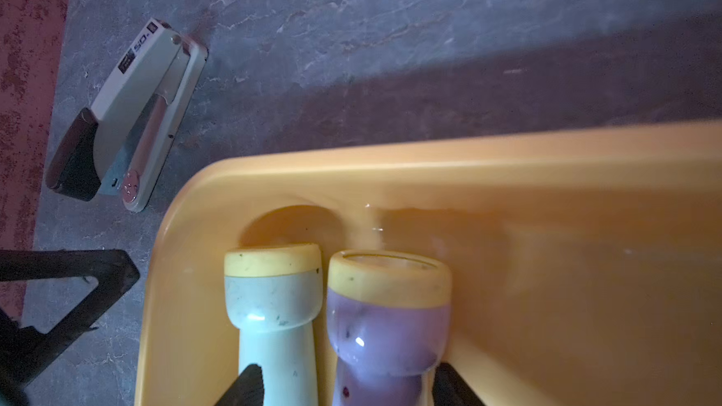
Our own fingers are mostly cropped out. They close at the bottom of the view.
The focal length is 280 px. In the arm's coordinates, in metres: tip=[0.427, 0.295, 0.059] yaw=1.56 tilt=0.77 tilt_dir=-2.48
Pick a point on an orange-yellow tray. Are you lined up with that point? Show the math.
Orange-yellow tray: at (585, 229)
Spot straight below the gripper: (347, 382)
Gap right in the image ≈ 0.073 m
Gap up in the image ≈ 0.050 m
Image right, in the arm's axes = (cos(yaw), sin(yaw)) = (cos(1.56), sin(1.56)) = (0.011, 1.000)
Image up, in the arm's axes = (-sin(yaw), cos(yaw)) = (-1.000, 0.011)
Move = gap right × image right + gap up × image up = 0.073 × (0.011, 1.000) + 0.050 × (-1.000, 0.011) = (-0.049, 0.074) m
Target = tip + move = (0.427, 0.295) + (-0.049, 0.074) = (0.378, 0.369) m
Length of the move = √((-0.049)² + 0.074²) = 0.089 m
Lined up (within 0.02 m)? 0.089 ≥ 0.02, so no
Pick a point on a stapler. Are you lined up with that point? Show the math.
Stapler: at (161, 65)
Spot straight below the gripper: (347, 382)
Gap right in the image ≈ -0.165 m
Gap up in the image ≈ 0.173 m
Image right, in the arm's axes = (cos(yaw), sin(yaw)) = (cos(1.56), sin(1.56)) = (0.011, 1.000)
Image up, in the arm's axes = (-sin(yaw), cos(yaw)) = (-1.000, 0.011)
Move = gap right × image right + gap up × image up = -0.165 × (0.011, 1.000) + 0.173 × (-1.000, 0.011) = (-0.175, -0.163) m
Target = tip + move = (0.427, 0.295) + (-0.175, -0.163) = (0.252, 0.132) m
Length of the move = √((-0.175)² + (-0.163)²) = 0.239 m
Lined up (within 0.02 m)? 0.239 ≥ 0.02, so no
